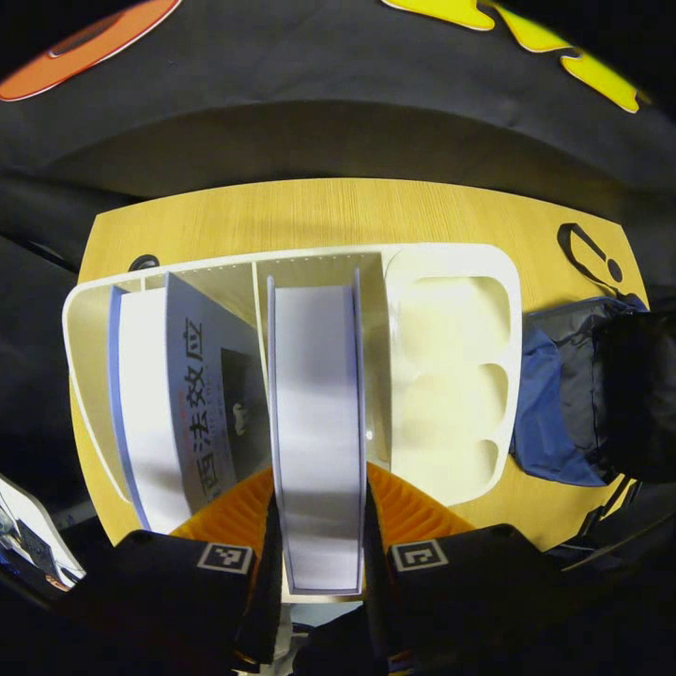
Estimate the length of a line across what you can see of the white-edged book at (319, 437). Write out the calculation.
Real size: about 3.7 cm
Opposite edges: (272, 440), (364, 436)
Size in the image = sqrt((364 - 272)^2 + (440 - 436)^2) = 92 px
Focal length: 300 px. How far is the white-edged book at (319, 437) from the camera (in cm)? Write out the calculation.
Distance = focal length * real size / size in the image = 300 * 3.7 / 92 = 12.1 cm
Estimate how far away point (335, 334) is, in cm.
12.0
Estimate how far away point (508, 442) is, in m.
0.19
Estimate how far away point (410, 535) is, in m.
0.08
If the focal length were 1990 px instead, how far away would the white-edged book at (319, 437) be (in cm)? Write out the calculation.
Distance = focal length * real size / size in the image = 1990 * 3.7 / 92 = 80.0 cm
